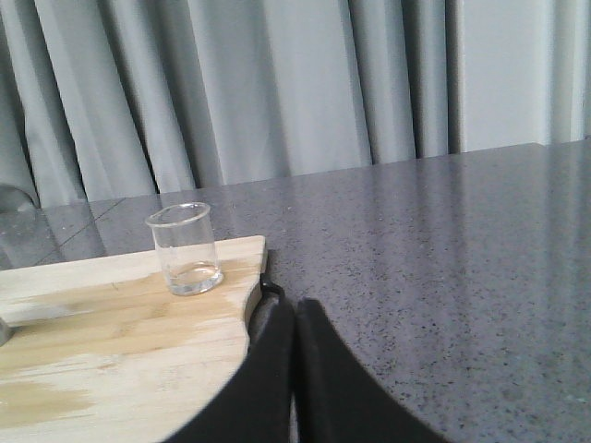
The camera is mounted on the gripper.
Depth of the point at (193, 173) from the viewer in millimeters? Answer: 767 millimetres
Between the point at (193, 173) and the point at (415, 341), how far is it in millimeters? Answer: 566 millimetres
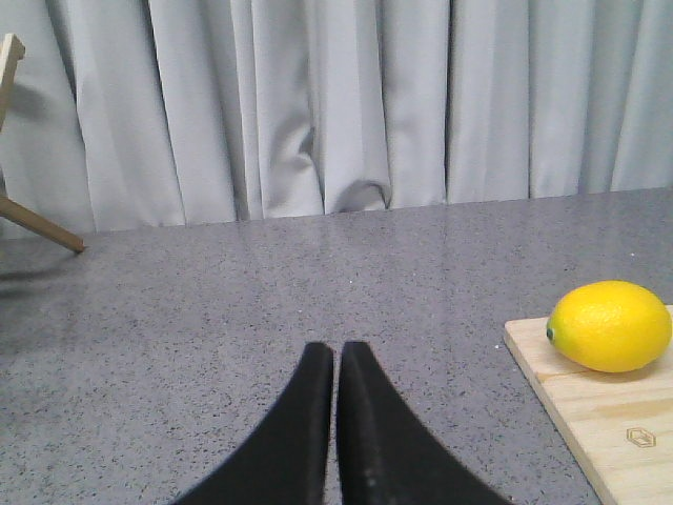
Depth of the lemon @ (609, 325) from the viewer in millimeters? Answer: 357 millimetres
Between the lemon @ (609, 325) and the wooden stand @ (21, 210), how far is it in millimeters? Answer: 579 millimetres
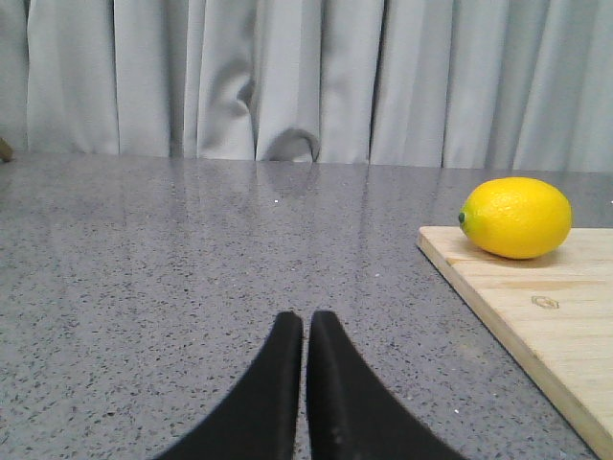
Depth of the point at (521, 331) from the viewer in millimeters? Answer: 276 millimetres
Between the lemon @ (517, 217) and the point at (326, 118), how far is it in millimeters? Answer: 435 millimetres
